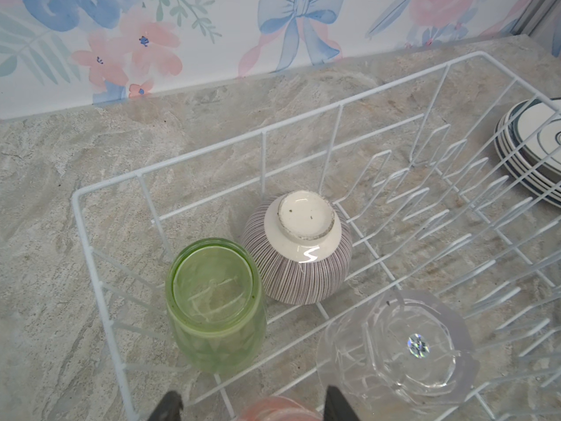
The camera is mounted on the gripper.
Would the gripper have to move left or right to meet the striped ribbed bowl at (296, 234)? Right.
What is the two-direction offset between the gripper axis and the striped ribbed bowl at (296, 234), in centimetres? Right 4.2cm, down 2.0cm.
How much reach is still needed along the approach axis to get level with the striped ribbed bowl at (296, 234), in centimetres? 15.4cm.
